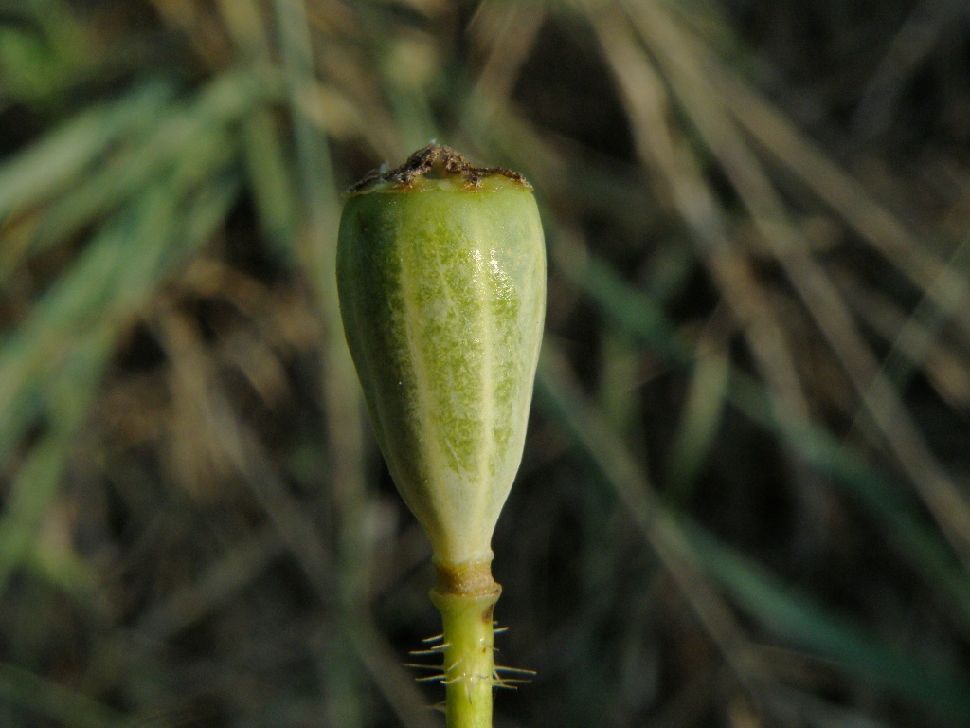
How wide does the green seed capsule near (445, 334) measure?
0.8 centimeters
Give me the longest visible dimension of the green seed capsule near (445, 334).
1.7 centimeters
